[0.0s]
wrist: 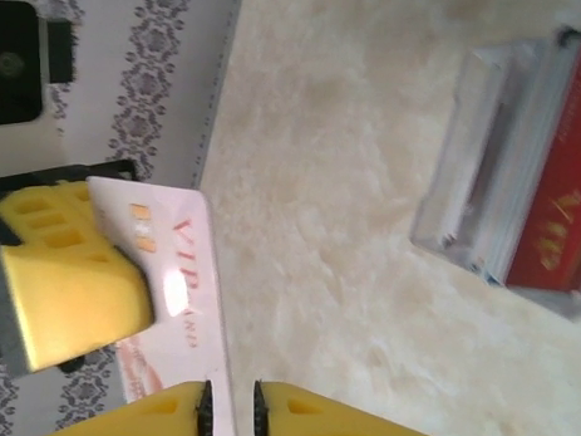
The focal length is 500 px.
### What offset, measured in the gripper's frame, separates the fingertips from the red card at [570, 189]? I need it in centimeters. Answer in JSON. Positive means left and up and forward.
{"left_cm": -11.9, "up_cm": 0.7, "forward_cm": 9.0}

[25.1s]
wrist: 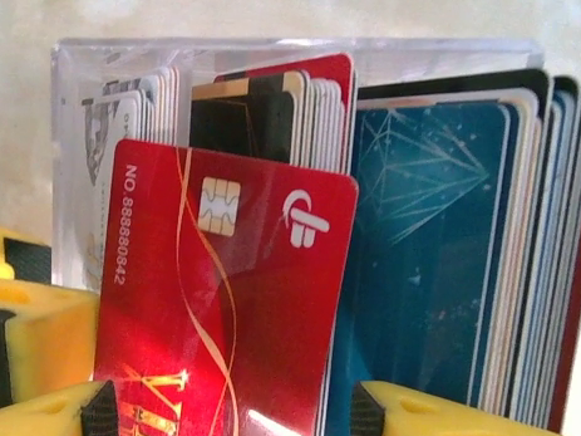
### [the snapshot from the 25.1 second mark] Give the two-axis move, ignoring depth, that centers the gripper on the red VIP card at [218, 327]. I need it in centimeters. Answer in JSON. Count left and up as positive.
{"left_cm": 0.3, "up_cm": 0.8}

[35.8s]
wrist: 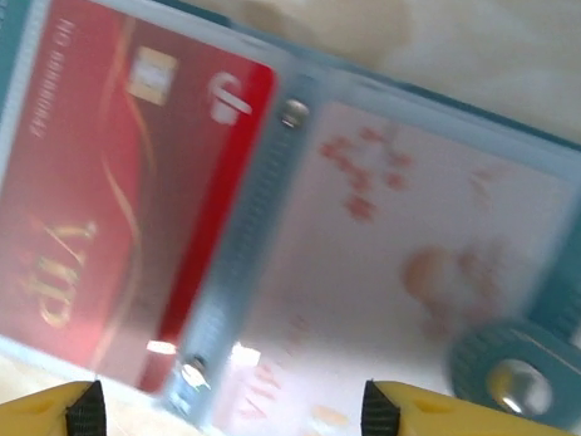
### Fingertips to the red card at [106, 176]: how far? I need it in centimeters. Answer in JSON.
{"estimate_cm": 5.9}

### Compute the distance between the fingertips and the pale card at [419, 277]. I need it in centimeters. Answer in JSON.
{"estimate_cm": 5.1}

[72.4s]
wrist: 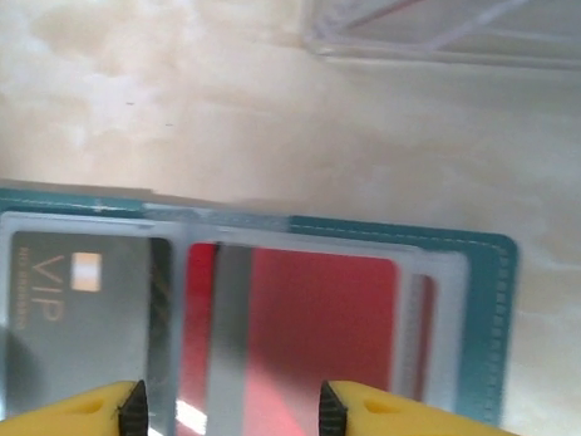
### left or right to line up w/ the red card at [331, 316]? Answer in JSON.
{"estimate": "right"}

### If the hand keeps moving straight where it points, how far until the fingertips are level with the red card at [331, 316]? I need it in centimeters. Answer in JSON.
{"estimate_cm": 3.5}

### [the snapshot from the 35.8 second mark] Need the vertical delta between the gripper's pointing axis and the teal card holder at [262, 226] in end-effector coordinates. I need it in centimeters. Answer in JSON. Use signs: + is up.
{"up_cm": 2.1}

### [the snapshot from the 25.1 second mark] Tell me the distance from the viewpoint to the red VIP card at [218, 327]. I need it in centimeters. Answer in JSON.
{"estimate_cm": 10.2}

